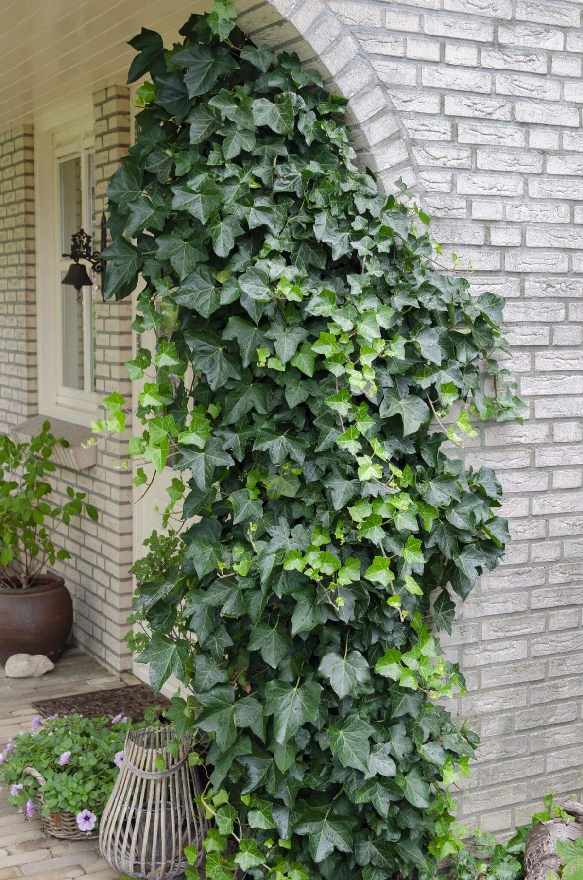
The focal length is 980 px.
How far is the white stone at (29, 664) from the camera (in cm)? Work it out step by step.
Opposite edges: (5, 666), (54, 666)
Physical size ≈ 25.4 cm
Apparent size = 54 − 5 = 49 px
Depth = focal length × physical size ÷ apparent size = 980 × 25.4 ÷ 49 = 508.0 cm
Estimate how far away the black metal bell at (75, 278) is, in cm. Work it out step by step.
Opposite edges: (66, 272), (92, 283)
Physical size ≈ 15.5 cm
Apparent size = √((92 − 66)² + (283 − 272)²) = 28 px
Depth = focal length × physical size ÷ apparent size = 980 × 15.5 ÷ 28 = 542.5 cm
